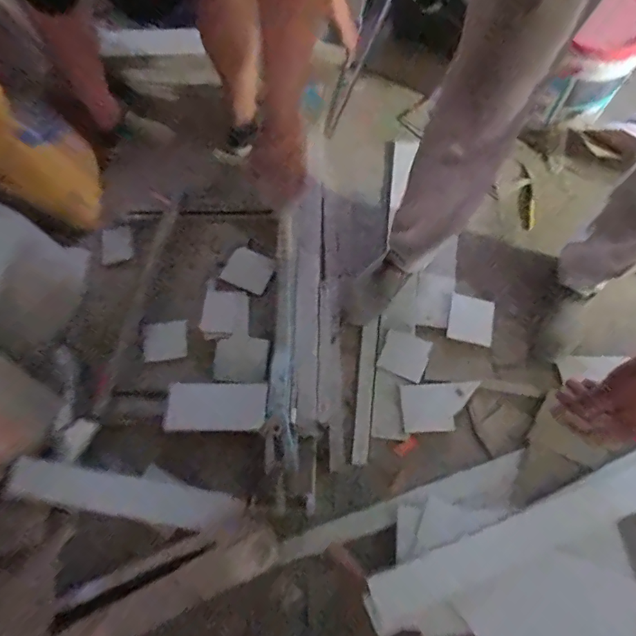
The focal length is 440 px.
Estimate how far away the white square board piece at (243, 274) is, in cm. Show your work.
Edge pixels: (227, 260), (269, 281)
Physical span ≈ 12.0 cm
Apparent span = √((269 − 227)² + (281 − 260)²) = 47 px
Distance = focal length × physical span ÷ apparent span = 440 × 12.0 ÷ 47 = 112.3 cm
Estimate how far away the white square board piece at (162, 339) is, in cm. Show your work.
Edge pixels: (142, 343), (187, 343)
Physical span ≈ 10.7 cm
Apparent span = 187 − 142 = 45 px
Distance = focal length × physical span ÷ apparent span = 440 × 10.7 ÷ 45 = 104.6 cm
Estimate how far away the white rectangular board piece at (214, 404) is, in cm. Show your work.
Edge pixels: (166, 408), (265, 408)
Physical span ≈ 20.9 cm
Apparent span = 265 − 166 = 99 px
Distance = focal length × physical span ÷ apparent span = 440 × 20.9 ÷ 99 = 92.9 cm
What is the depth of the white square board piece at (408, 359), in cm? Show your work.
Edge pixels: (382, 348), (427, 364)
Physical span ≈ 10.8 cm
Apparent span = √((427 − 382)² + (364 − 348)²) = 48 px
Distance = focal length × physical span ÷ apparent span = 440 × 10.8 ÷ 48 = 99.0 cm
